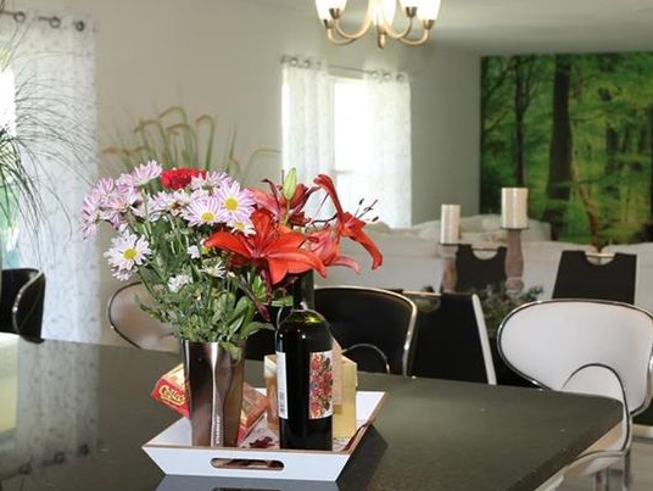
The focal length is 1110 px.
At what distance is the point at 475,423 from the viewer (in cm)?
172

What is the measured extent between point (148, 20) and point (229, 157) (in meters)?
1.12

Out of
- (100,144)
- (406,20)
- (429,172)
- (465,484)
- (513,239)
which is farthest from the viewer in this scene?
(429,172)

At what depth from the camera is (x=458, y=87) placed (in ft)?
35.7

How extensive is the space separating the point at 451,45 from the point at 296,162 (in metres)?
2.77

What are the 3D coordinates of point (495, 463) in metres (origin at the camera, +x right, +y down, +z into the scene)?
(0.23, 0.29, 1.50)

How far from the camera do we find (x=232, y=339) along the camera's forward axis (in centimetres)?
151

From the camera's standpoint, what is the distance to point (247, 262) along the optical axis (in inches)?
58.2

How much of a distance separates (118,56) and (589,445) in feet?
17.6

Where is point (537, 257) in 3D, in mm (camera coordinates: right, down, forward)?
(1124, 65, 5865)

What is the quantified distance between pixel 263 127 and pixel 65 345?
5464 mm

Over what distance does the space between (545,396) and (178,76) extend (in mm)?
5520

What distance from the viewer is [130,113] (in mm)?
6697

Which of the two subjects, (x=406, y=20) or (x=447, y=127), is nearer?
(x=406, y=20)

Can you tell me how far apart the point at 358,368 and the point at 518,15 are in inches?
229

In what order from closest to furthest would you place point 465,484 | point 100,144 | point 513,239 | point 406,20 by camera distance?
point 465,484, point 513,239, point 100,144, point 406,20

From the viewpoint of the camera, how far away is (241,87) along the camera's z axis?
7.69 m

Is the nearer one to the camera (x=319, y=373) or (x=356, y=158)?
(x=319, y=373)

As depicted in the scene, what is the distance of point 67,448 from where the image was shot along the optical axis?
1.63 m

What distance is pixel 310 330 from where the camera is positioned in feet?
4.74

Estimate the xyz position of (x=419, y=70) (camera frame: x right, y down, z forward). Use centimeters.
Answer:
(85, -160, 1008)

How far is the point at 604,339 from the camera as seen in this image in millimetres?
2988

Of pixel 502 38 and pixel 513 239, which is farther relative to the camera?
pixel 502 38
